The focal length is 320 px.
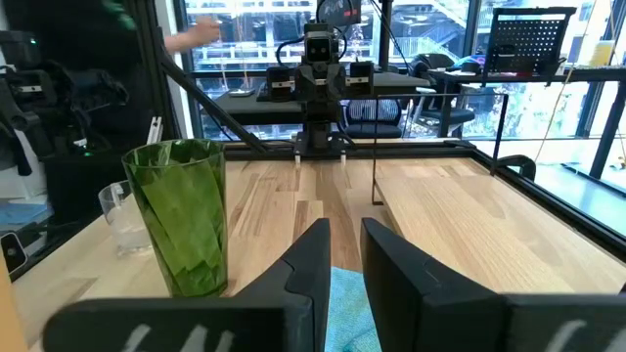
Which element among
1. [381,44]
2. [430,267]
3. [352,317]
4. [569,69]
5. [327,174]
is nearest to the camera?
[430,267]

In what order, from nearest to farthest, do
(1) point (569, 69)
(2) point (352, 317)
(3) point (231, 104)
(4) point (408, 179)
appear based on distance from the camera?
(2) point (352, 317), (4) point (408, 179), (3) point (231, 104), (1) point (569, 69)

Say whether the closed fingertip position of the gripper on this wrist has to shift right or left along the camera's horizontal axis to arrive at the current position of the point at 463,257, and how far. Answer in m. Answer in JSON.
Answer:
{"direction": "right", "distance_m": 0.147}

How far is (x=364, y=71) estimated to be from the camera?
22.49 inches

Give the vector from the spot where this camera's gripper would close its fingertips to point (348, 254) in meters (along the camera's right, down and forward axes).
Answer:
(0.030, 0.084, 0.304)

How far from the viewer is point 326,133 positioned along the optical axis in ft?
2.480

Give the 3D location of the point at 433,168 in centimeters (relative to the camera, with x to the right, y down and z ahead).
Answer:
(26.1, -1.7, 71.5)

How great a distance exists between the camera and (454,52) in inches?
147.78

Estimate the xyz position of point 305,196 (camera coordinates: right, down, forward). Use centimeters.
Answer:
(-2.2, 3.7, 58.3)

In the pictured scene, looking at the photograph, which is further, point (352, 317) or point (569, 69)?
point (569, 69)

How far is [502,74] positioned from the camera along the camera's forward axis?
2301 mm

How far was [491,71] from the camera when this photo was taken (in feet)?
7.497

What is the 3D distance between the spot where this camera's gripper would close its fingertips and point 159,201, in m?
0.221

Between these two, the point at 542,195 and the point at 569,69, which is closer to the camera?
the point at 542,195

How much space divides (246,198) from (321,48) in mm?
297

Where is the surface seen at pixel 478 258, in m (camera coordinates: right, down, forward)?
(0.174, 0.089, 0.342)

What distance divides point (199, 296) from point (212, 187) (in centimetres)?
12.0

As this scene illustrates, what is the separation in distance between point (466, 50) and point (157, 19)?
3884 millimetres

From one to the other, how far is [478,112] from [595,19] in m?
1.271

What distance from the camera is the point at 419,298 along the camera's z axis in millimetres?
60

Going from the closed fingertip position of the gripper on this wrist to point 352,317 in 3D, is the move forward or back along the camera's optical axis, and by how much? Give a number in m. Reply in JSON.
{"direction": "forward", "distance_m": 0.197}

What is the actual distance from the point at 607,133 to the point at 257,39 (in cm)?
366.9

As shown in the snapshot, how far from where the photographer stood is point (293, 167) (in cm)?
72.7

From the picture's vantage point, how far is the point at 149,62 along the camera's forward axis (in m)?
0.694

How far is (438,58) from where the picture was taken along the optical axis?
11.604 ft

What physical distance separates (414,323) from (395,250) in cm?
1.9

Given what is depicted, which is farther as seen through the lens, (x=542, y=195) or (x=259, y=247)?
(x=542, y=195)
